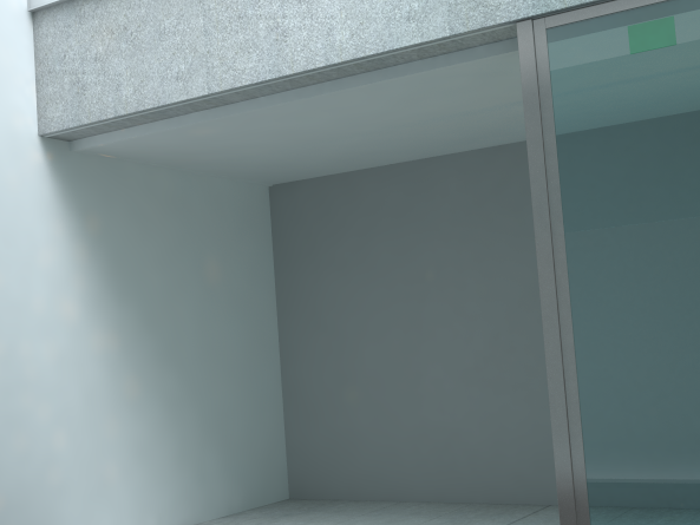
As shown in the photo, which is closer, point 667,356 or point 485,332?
point 667,356

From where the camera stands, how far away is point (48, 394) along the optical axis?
4896 mm

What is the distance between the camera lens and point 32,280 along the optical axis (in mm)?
4880

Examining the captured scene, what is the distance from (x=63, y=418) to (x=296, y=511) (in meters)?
1.67

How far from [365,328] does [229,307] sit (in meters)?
0.83

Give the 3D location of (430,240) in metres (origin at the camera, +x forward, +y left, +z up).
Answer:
(6.17, -0.47, 0.13)

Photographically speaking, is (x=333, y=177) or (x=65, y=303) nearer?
(x=65, y=303)

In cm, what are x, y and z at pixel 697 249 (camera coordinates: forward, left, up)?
(352, -113, 4)

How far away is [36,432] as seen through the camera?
15.7 ft

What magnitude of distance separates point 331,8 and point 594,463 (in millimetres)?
2012

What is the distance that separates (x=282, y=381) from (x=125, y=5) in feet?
9.10

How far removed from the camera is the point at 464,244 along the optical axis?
239 inches

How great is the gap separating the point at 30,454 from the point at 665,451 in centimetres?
281

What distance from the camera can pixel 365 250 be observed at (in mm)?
6382

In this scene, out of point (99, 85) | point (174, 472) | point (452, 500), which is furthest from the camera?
point (452, 500)

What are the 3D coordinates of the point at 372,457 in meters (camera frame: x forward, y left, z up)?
(6.31, -0.13, -1.17)

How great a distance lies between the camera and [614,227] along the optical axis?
365 cm

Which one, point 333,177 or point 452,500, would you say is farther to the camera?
point 333,177

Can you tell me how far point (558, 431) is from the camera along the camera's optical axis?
370 cm

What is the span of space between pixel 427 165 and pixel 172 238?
1.56 metres

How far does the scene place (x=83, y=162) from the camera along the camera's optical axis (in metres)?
5.27

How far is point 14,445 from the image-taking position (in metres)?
4.68

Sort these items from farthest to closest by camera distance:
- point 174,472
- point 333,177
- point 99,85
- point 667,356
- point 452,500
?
point 333,177
point 452,500
point 174,472
point 99,85
point 667,356
